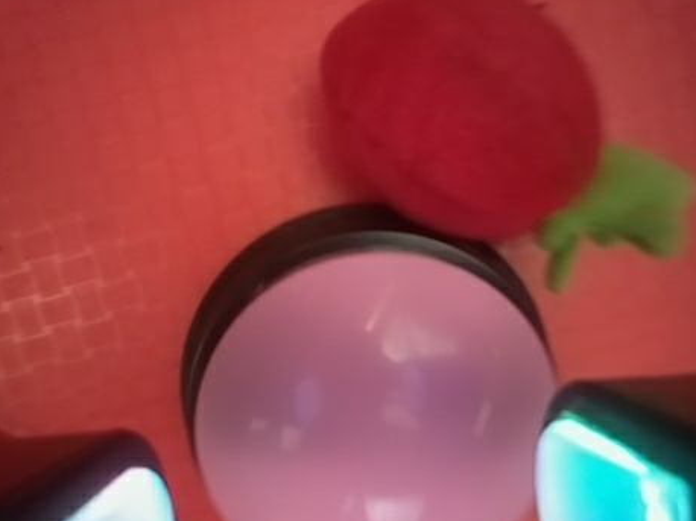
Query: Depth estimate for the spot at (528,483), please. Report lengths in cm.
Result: 9.6 centimeters
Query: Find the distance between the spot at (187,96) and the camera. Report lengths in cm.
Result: 11.6 centimeters
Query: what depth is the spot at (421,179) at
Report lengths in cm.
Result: 8.3 centimeters
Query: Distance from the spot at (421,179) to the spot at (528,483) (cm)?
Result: 6.4 centimeters
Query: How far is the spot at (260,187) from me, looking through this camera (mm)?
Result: 119 millimeters
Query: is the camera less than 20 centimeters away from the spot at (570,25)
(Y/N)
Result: Y
